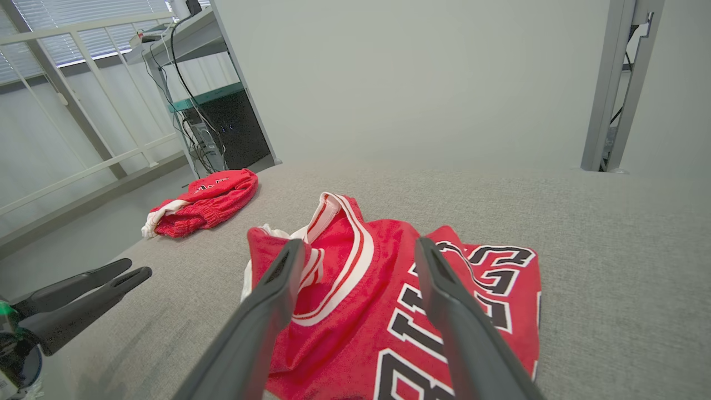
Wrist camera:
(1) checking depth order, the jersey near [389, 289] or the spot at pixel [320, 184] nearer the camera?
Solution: The jersey near [389, 289]
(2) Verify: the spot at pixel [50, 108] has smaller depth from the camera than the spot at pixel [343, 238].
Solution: No
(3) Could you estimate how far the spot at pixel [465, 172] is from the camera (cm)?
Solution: 37.6cm
